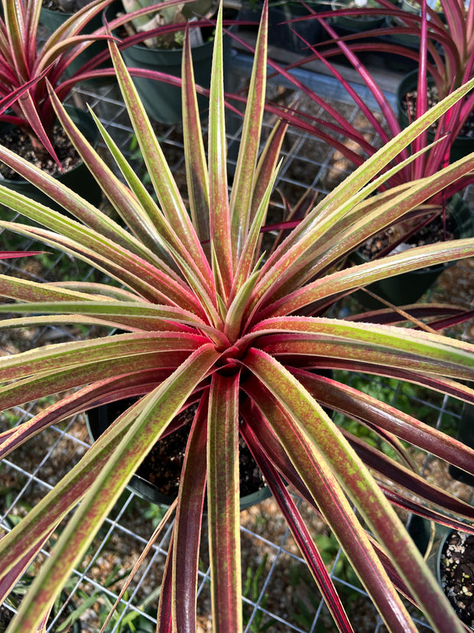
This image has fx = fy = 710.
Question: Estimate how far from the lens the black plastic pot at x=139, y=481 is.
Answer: 52.6 cm

